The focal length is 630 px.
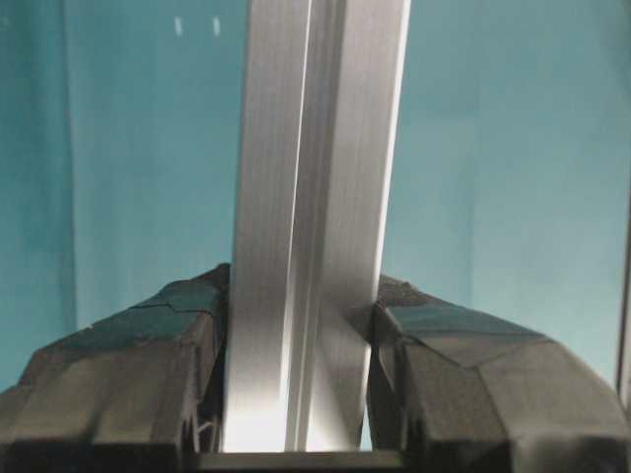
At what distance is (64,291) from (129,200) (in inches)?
3.58

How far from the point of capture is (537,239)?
1.723 feet

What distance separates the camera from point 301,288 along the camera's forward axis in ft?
0.403

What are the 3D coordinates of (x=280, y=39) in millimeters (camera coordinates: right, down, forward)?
(-6, -35, 112)

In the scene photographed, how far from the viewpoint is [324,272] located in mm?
119

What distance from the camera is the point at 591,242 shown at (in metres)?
0.525

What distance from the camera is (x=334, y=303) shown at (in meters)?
0.120

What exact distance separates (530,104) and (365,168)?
44.2cm

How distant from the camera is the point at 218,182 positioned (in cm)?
50.9

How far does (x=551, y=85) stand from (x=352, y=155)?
0.452m

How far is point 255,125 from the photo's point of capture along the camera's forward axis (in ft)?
0.375

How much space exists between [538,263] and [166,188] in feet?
1.028

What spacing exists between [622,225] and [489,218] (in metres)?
0.111

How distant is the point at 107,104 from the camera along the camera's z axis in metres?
0.497

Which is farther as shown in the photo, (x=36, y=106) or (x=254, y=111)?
(x=36, y=106)

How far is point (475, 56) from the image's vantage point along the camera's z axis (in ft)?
1.678

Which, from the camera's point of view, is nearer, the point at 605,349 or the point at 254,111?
the point at 254,111

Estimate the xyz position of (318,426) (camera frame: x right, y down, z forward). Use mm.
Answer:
(1, 38, 125)

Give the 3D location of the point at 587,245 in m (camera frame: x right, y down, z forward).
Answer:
(0.226, 0.008, 0.526)

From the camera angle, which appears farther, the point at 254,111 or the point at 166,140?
the point at 166,140

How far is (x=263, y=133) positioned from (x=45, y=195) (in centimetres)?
43.3
